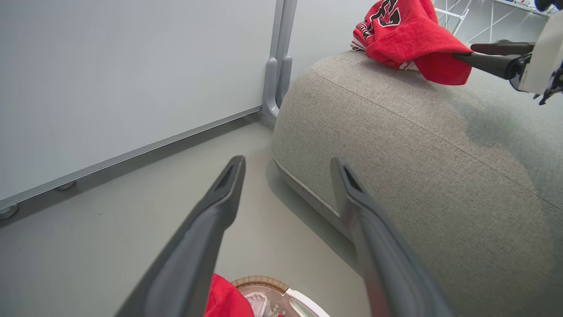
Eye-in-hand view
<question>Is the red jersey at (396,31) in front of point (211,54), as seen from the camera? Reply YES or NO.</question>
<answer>YES</answer>
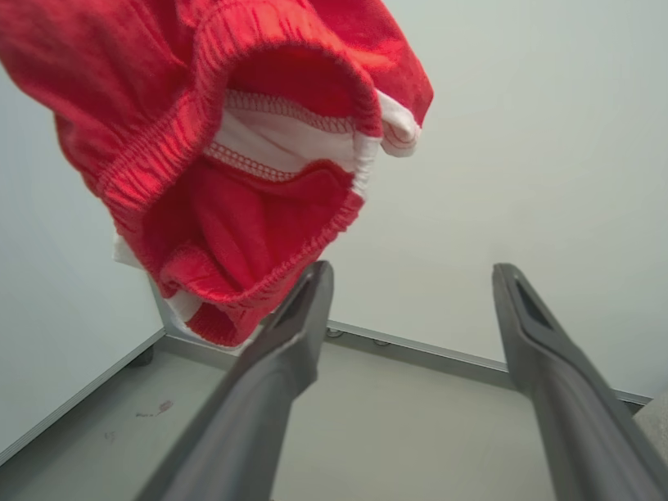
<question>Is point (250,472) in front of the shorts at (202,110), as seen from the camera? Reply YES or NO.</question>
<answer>YES</answer>
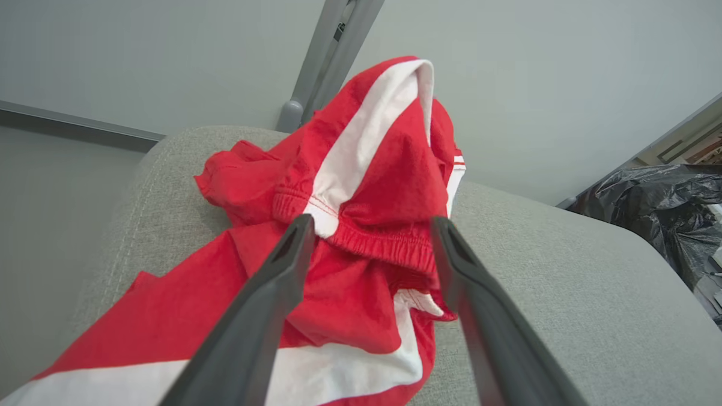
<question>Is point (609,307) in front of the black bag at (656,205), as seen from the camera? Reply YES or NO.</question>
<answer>YES</answer>
